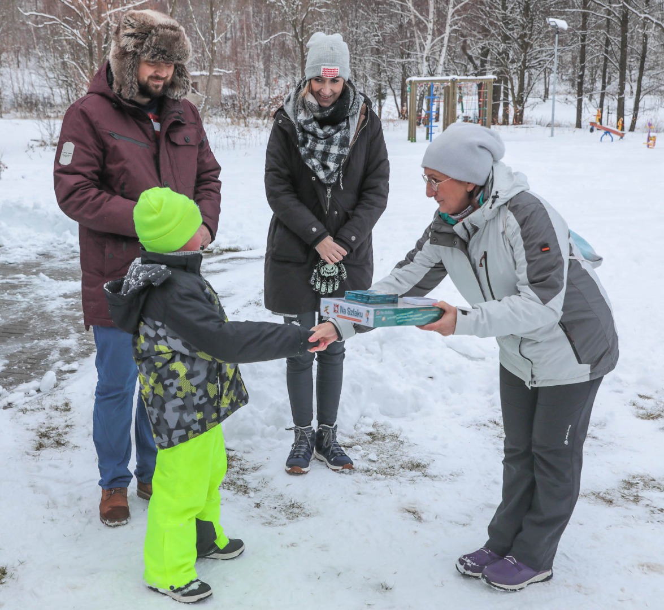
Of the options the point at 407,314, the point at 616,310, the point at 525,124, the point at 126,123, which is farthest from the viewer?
the point at 525,124

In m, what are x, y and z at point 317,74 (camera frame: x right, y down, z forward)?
(-0.08, -1.19, 3.22)

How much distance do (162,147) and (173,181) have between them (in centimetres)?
16

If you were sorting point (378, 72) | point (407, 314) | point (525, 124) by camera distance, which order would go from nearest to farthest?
1. point (407, 314)
2. point (525, 124)
3. point (378, 72)

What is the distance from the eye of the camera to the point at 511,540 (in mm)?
2678

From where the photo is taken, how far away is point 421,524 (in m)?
3.05

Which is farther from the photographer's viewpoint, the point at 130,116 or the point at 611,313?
the point at 130,116

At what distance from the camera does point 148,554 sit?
2406mm

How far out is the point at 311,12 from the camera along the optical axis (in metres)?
31.7

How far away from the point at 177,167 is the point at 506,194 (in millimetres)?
1575

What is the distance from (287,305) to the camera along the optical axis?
347 centimetres

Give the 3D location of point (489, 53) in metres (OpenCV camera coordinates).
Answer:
(8.22, -13.12, 32.66)

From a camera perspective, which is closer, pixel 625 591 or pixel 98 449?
pixel 625 591

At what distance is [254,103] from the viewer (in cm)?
2744

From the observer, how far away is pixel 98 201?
8.91 feet

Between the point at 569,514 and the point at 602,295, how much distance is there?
2.92ft

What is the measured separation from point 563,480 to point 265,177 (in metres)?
2.21

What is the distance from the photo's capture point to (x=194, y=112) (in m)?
3.18

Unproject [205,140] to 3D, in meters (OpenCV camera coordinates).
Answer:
(-0.65, -0.85, 3.24)

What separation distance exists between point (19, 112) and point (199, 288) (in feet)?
99.4

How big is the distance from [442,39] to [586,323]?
32692 mm

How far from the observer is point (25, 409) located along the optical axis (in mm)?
4168

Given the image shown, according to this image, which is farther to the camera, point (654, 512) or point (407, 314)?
point (654, 512)
